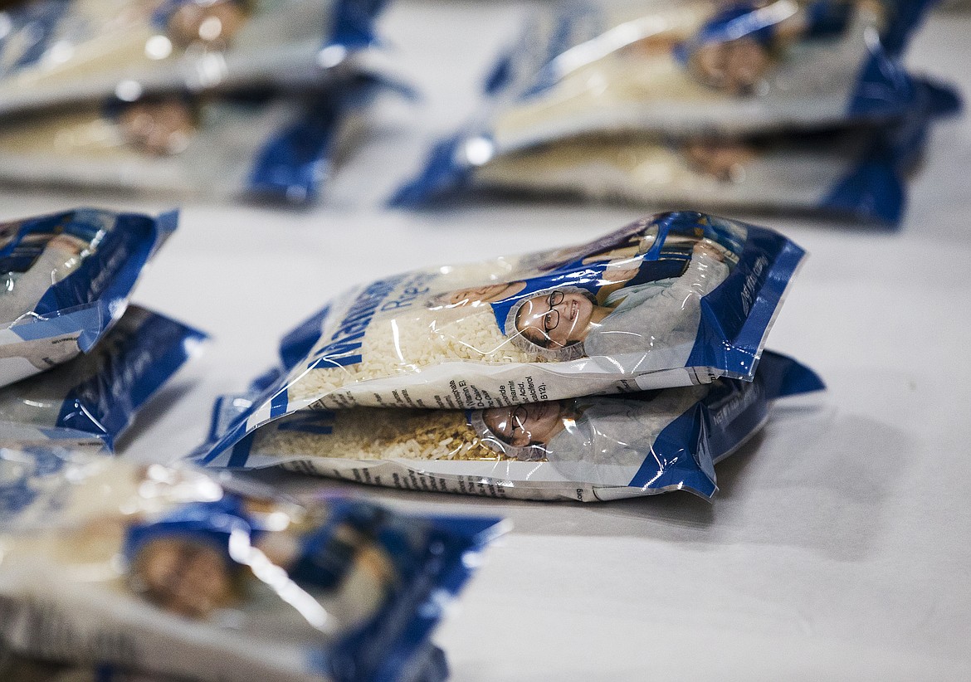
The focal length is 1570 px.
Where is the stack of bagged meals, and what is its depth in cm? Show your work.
Location: (535, 372)
Edge pixels: (195, 454), (768, 328)
Size in the image = √((768 - 195)² + (454 - 328)²) = 587 px
Physical size ≈ 19.0 cm
Distance from the camera = focal length · physical size / size in the image = 1570 · 19.0 / 587 = 50.8 cm
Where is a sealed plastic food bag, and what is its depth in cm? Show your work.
Location: (531, 439)
Edge pixels: (206, 463), (817, 385)
Size in the image = √((817 - 206)² + (463 - 385)²) = 616 px
Physical size ≈ 20.0 cm
Distance from the camera = focal length · physical size / size in the image = 1570 · 20.0 / 616 = 51.0 cm
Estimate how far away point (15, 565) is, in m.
0.40
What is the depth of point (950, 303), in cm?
63.2
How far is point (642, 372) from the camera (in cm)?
48.8
